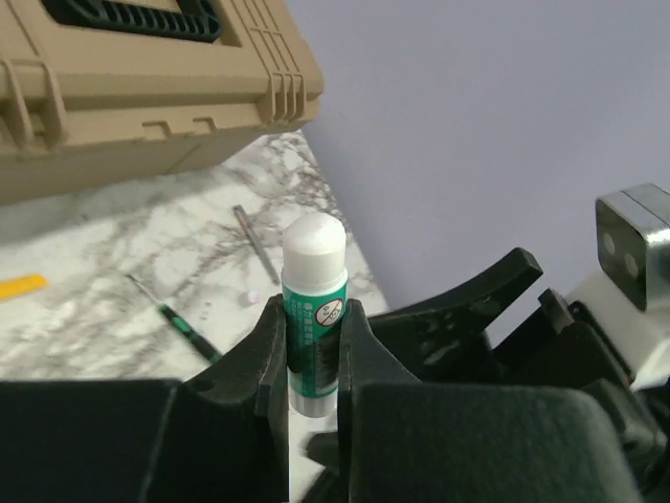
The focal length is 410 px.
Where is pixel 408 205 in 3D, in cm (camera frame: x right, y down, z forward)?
(13.2, -9.5, 77.4)

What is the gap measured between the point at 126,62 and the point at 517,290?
0.285 metres

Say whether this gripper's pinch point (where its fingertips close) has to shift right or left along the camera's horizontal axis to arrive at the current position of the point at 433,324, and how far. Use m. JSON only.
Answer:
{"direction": "right", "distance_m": 0.059}

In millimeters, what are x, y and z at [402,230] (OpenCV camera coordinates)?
(124, -51, 796)

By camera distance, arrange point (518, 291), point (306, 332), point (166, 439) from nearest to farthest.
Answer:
point (166, 439) → point (306, 332) → point (518, 291)

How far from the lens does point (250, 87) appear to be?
1.235 feet

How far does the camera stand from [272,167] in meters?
0.699

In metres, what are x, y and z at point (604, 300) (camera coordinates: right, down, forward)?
(0.125, 0.020, 0.190)

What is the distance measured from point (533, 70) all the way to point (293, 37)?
378mm

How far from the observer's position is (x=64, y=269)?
40.1cm

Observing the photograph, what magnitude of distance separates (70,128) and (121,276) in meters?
0.221

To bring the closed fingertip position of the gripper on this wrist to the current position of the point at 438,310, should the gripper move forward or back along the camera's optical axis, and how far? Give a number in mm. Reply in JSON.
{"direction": "forward", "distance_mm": 73}

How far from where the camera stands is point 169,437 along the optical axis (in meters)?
0.032

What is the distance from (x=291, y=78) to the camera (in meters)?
0.420

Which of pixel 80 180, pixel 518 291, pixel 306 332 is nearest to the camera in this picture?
pixel 306 332

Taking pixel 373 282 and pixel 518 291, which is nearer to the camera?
pixel 518 291

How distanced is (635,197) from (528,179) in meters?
0.531

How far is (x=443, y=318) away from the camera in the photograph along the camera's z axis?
8.85 inches

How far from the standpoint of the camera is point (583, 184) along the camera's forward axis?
62.6 centimetres

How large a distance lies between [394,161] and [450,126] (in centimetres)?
11.9

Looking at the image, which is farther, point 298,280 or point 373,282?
point 373,282

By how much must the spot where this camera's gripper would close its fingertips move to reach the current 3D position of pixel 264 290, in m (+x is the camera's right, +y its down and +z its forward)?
(-0.100, 0.030, 0.442)

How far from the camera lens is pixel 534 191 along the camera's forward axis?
66.2 cm

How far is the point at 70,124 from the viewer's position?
0.845 ft

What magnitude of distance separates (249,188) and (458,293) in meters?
0.475

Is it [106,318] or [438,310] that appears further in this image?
[106,318]

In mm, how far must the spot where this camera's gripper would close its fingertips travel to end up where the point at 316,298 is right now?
34
